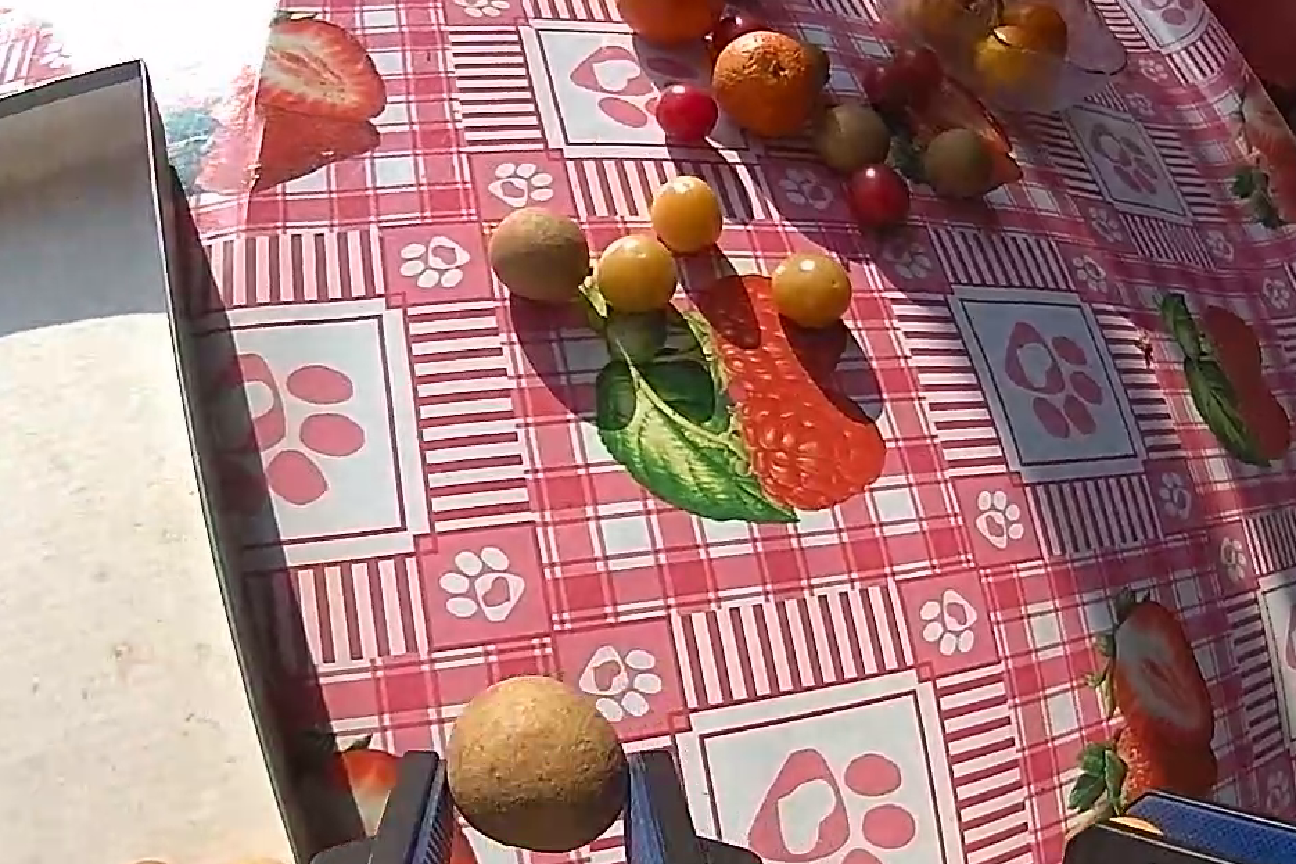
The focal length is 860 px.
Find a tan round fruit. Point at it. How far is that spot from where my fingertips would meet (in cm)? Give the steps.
Where the fingertips would meet: pixel (537, 779), depth ≈ 13.1 cm
Tan round fruit: pixel (532, 757), depth ≈ 11.1 cm
Forward = object depth − fingertip depth = 11.1 − 13.1 = -2.0 cm
Right of the fingertips ≈ -0.1 cm
Down from the fingertips ≈ -0.8 cm
Total distance = √(forward² + right² + down²) = √((-2.0)² + (-0.1)² + (-0.8)²) = 2.2 cm
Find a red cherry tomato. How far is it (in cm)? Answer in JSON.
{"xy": [686, 113], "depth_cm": 24.5}
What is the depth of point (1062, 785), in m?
0.21
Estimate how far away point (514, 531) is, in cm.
21.1
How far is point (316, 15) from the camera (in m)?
0.25
